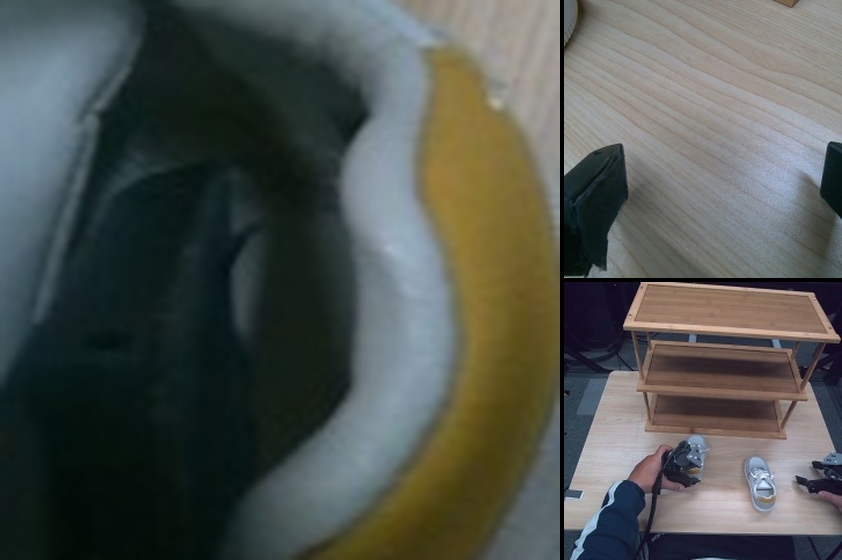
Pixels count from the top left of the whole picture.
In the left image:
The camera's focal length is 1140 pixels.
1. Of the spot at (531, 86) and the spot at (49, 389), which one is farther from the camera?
spot at (531, 86)
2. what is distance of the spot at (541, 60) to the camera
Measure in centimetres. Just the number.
14.3
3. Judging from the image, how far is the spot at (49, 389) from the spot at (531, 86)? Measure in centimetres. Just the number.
8.7
